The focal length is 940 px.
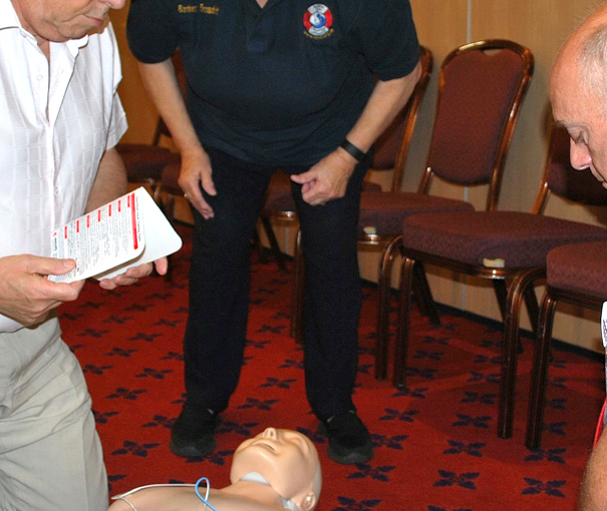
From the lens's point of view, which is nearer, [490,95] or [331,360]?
[331,360]

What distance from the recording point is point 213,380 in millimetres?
2678

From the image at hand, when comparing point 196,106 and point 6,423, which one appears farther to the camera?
point 196,106

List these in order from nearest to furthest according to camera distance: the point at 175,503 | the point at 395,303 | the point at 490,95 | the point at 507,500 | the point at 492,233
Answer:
the point at 175,503, the point at 507,500, the point at 492,233, the point at 490,95, the point at 395,303

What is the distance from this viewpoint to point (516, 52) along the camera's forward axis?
344 centimetres

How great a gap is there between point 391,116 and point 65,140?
0.92 metres

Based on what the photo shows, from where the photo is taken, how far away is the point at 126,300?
4386mm

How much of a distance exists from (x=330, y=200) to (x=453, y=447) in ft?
2.64

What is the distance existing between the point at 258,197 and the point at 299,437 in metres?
0.78

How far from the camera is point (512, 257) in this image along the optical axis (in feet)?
9.12

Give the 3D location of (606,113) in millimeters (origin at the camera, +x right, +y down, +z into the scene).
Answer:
(378, -177, 1156)

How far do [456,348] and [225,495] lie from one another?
1.92 meters

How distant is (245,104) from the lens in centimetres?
240

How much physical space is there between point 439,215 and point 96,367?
1365 millimetres

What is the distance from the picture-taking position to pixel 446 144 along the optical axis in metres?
3.62

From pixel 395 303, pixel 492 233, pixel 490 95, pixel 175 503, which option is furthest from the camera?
pixel 395 303

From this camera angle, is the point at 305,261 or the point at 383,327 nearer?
the point at 305,261

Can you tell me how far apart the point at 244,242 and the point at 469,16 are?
5.87 ft

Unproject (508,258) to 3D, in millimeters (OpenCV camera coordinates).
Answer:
(611, 7, 2780)

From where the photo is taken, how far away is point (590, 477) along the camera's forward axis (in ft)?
3.73

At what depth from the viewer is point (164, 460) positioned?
2.59 m

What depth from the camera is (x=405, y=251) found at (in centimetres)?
311

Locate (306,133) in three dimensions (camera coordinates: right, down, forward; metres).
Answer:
(0.01, -0.32, 2.47)
